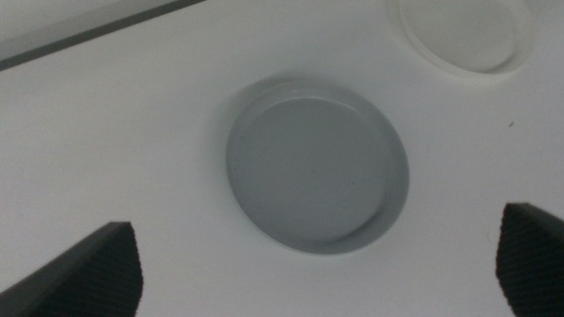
How much is the width of the grey bowl at (316, 173)?
A. 19 cm
B. 10 cm
A
which one is more distant the white bowl at (463, 15) or the grey bowl at (316, 173)
A. the grey bowl
B. the white bowl
B
